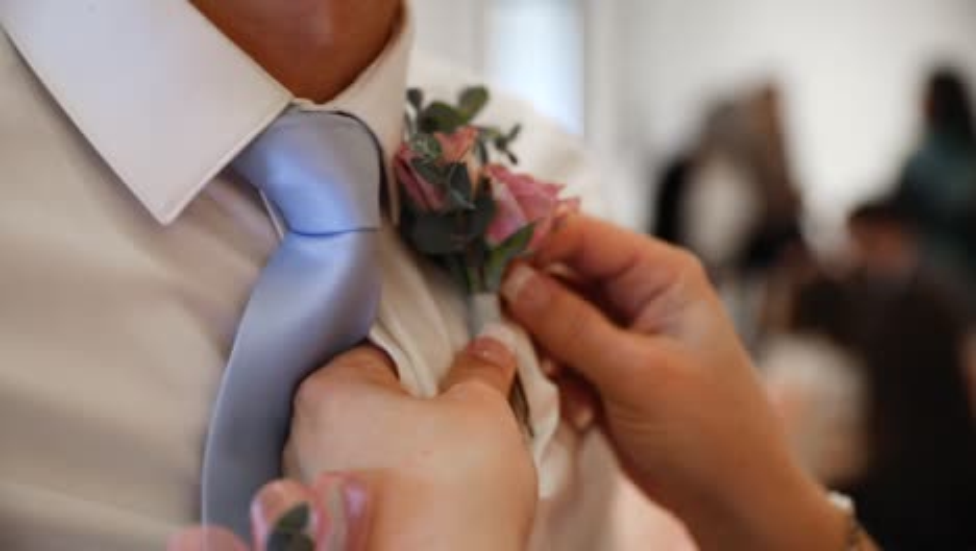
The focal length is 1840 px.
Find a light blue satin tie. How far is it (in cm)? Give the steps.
Location: (295, 295)
Opposite edges: (232, 529), (345, 120)
Span in pixels = √((345 − 232)² + (529 − 120)²) = 424 px
Real span ≈ 15.8 cm
Depth = focal length × real span ÷ span in pixels = 1840 × 15.8 ÷ 424 = 68.6 cm
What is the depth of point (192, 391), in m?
0.697
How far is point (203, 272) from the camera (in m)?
0.707
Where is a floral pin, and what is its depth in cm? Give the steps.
Location: (470, 203)
Opposite edges: (420, 90), (528, 428)
Span in pixels = √((528 − 420)² + (428 − 90)²) = 355 px
Real span ≈ 14.4 cm
Depth = focal length × real span ÷ span in pixels = 1840 × 14.4 ÷ 355 = 74.6 cm
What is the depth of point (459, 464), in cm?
65.3
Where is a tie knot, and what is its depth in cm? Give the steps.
Location: (318, 172)
Opposite edges: (255, 140), (378, 203)
Span in pixels = √((378 − 255)² + (203 − 140)²) = 138 px
Real span ≈ 5.1 cm
Depth = focal length × real span ÷ span in pixels = 1840 × 5.1 ÷ 138 = 68.0 cm
